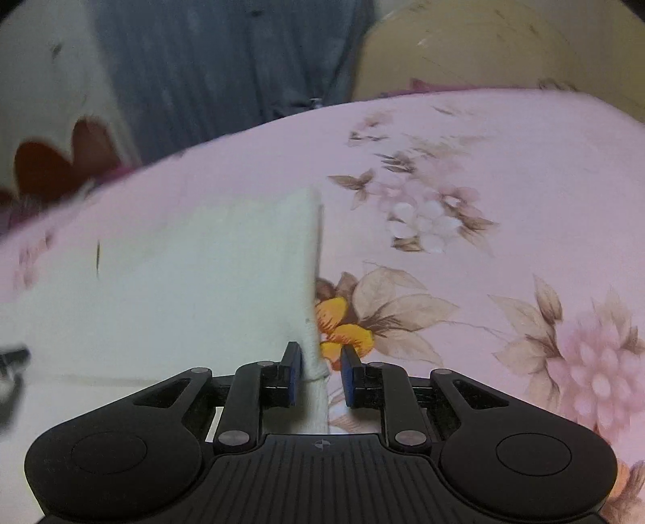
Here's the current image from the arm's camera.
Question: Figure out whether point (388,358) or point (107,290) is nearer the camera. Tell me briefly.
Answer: point (388,358)

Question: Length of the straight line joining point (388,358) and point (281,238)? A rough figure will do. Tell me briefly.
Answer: 0.13 metres

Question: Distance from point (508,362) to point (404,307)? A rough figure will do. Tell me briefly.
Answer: Looks like 0.07 metres.

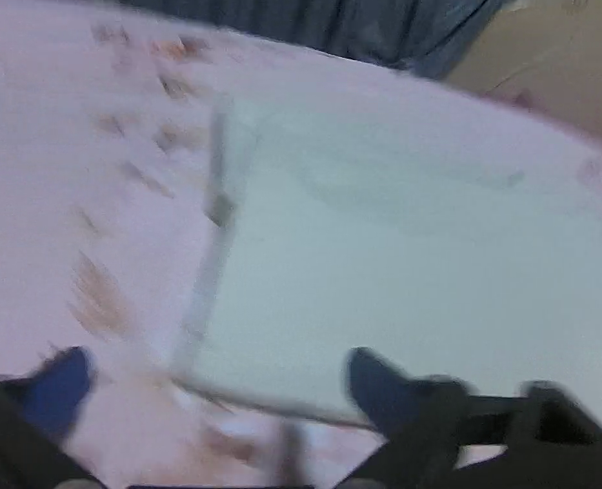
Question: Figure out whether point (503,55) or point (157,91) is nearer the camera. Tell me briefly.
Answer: point (157,91)

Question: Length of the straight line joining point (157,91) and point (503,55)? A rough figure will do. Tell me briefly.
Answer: 1.55 metres

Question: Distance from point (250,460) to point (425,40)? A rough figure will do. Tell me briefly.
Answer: Looks like 1.60 metres.

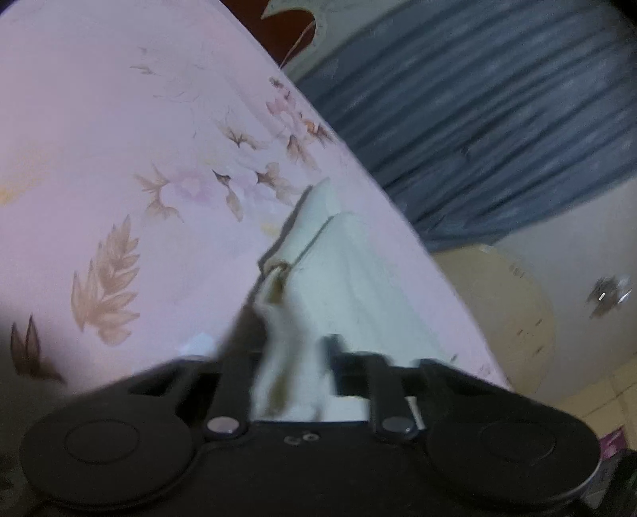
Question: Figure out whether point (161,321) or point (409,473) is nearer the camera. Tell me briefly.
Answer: point (409,473)

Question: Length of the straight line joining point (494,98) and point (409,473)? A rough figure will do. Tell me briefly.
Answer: 1.60 metres

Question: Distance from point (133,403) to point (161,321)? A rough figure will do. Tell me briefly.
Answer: Looks like 0.05 metres.

